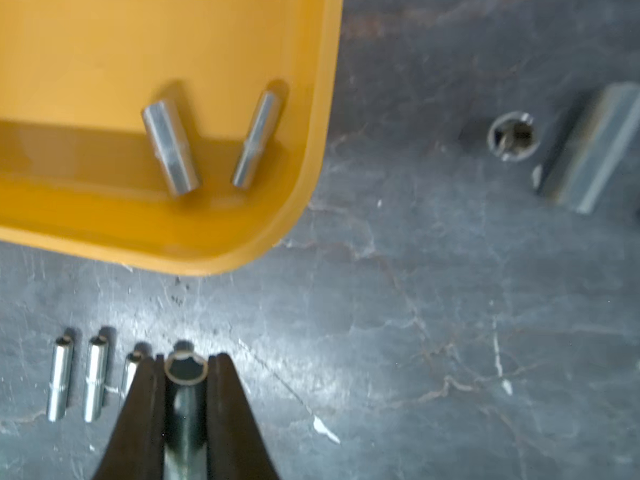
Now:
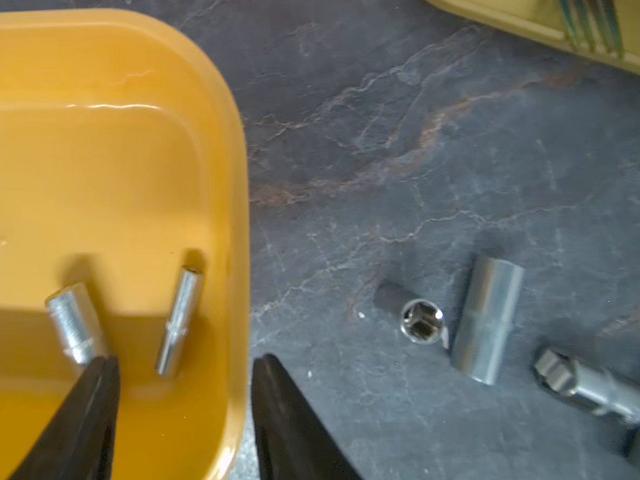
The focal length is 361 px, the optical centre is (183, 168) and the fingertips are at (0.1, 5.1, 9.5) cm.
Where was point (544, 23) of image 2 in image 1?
out of view
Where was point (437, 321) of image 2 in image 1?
[534, 136]
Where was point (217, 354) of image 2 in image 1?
[289, 173]
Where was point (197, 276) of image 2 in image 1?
[278, 98]
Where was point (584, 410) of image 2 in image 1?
out of view
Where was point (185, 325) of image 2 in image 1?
[262, 143]
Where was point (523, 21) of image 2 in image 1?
out of view
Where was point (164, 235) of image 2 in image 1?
[249, 63]
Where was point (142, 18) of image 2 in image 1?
out of view
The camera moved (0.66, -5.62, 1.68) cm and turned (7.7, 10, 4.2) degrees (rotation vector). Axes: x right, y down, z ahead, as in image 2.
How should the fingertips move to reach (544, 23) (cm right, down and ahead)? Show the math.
Same point in image 1: out of view, so can't triangulate
Depth ~ 16.0 cm
Right of the camera ~ 16.1 cm
Down from the camera ~ -6.0 cm
Offset = (right, down, depth) - fingertips = (16.1, -6.0, 16.0) - (0.1, 5.1, 9.5) = (16.0, -11.1, 6.5) cm
Between the fingers? no
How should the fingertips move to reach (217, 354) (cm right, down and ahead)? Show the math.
Same point in image 1: (289, 173)
Lens distortion: small
With the camera's turn undone = (289, 173) rotated by (-7.7, -10, -4.2) degrees = (226, 216)
Parallax in y = 216 - 354 = -138 px
Pixels from centre = 216 - 168 = 48 px
Depth = (focal length * move down - pixels from centre * move ahead) / parallax = (361 * (-5.62) - 48 * 1.68) / (-138) = (-2028.82 - 80.64) / (-138) = -2109.46 / (-138) = 15.3 cm
Right of the camera ~ 1.4 cm
Down from the camera ~ 7.3 cm
Offset = (right, down, depth) - fingertips = (1.4, 7.3, 15.3) - (0.1, 5.1, 9.5) = (1.3, 2.2, 5.8) cm
Between the fingers? no
